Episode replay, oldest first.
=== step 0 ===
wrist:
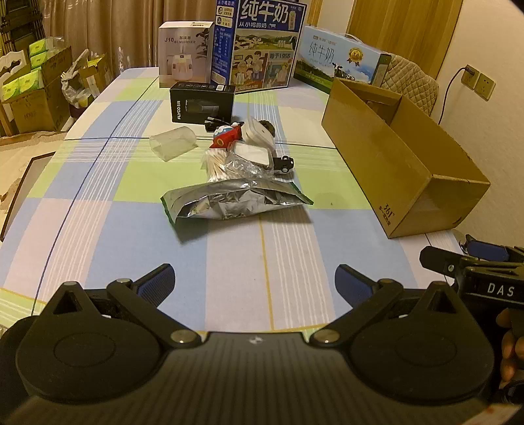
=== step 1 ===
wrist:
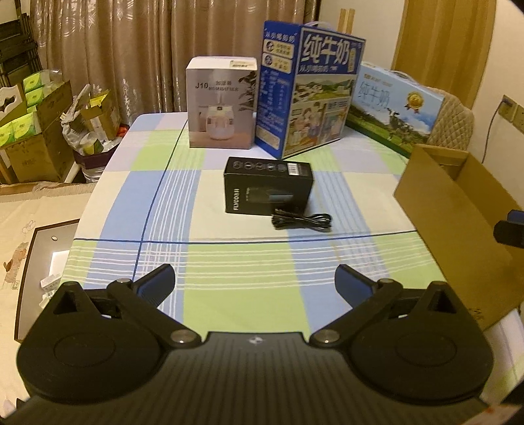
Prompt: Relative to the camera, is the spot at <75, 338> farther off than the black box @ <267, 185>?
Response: no

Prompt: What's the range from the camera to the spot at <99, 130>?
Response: 84.1 centimeters

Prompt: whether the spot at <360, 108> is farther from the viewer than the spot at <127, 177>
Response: yes

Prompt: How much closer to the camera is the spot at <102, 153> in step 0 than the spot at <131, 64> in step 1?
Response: 77.4 centimeters

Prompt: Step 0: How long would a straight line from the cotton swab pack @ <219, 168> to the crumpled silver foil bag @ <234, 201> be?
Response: 9.4 centimeters

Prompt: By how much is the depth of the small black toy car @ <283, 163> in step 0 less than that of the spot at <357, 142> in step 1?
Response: 21.8 centimeters

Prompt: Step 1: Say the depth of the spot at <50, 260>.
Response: 48.6 centimeters

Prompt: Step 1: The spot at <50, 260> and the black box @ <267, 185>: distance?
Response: 62.4 centimeters

